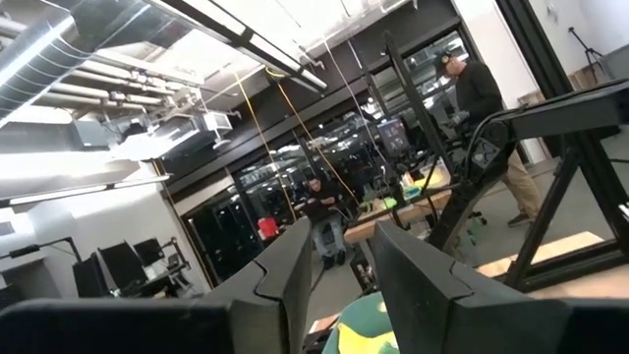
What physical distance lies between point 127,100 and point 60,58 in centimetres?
171.9

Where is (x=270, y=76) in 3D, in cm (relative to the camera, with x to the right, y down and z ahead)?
(-69.5, -157.7, 482.9)

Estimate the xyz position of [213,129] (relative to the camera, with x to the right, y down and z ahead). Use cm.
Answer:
(-155.5, -76.8, 481.3)

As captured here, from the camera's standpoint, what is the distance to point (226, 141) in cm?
518.3

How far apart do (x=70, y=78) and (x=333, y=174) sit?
3.24 meters

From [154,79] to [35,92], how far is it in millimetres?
1488

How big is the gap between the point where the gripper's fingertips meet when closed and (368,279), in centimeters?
251.2

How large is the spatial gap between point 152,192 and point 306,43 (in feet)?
11.14

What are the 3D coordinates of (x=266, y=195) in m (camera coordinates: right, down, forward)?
(-0.786, 0.238, 5.046)

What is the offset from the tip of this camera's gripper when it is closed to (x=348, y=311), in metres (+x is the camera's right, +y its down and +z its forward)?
(0.057, 0.257, 0.559)

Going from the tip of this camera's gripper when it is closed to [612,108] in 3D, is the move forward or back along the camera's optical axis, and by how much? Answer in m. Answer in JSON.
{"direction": "forward", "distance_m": 0.223}

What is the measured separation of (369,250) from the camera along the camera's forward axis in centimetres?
208.9

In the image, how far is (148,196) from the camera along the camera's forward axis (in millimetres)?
5104

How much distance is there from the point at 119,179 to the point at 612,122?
5.38 meters

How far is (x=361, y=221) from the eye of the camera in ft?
7.32

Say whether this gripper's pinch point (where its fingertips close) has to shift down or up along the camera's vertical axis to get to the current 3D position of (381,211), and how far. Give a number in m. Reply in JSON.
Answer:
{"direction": "down", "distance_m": 0.194}

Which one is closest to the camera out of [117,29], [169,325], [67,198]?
[169,325]

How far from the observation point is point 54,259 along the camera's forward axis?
369.7 centimetres

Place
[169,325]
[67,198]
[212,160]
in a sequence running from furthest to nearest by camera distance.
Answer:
1. [212,160]
2. [67,198]
3. [169,325]

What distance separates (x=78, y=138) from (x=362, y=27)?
379.6 cm

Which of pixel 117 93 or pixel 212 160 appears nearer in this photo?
pixel 117 93

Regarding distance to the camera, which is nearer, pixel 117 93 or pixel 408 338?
pixel 408 338

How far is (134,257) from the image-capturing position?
3933 mm

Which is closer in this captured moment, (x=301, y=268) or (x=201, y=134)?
(x=301, y=268)

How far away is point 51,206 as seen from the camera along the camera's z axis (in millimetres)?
3935

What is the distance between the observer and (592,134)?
0.58 metres

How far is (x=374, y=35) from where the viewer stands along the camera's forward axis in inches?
178.31
